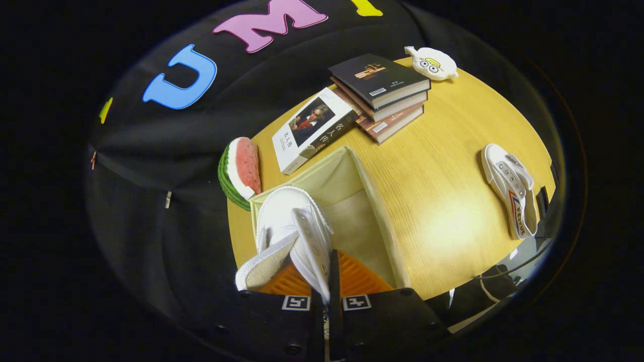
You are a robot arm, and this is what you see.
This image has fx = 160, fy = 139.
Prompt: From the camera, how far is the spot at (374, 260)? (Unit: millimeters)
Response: 294 mm

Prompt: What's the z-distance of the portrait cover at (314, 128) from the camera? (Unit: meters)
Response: 0.394 m

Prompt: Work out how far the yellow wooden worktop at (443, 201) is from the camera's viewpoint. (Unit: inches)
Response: 10.5 in

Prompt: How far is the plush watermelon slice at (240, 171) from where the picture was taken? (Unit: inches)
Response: 18.6 in

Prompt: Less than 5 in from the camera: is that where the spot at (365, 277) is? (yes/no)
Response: yes

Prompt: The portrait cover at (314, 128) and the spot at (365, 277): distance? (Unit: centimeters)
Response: 39.0 cm

